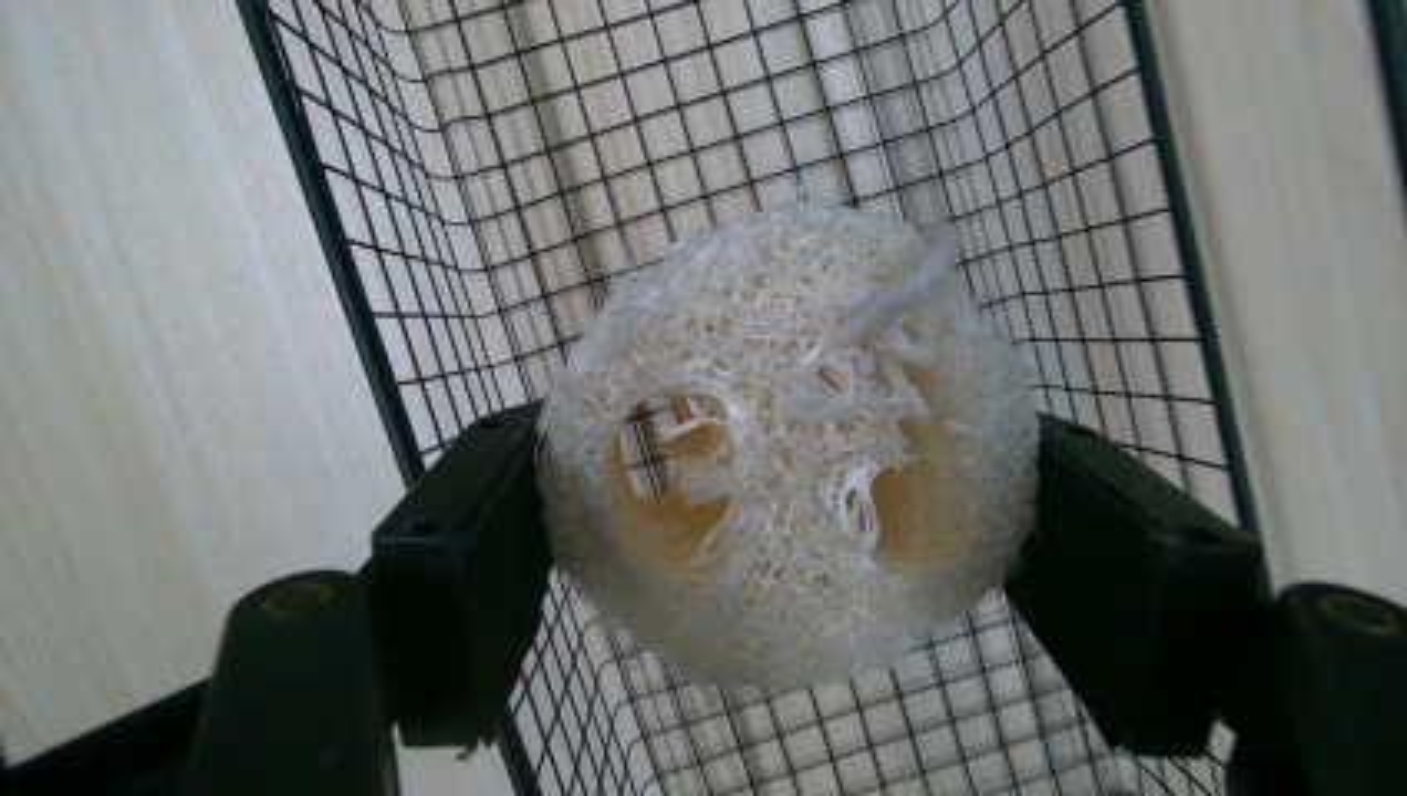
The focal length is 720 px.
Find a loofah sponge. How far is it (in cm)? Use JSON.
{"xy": [778, 552], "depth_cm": 8.1}
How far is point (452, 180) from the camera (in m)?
0.199
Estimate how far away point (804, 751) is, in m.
0.220
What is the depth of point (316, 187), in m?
0.120
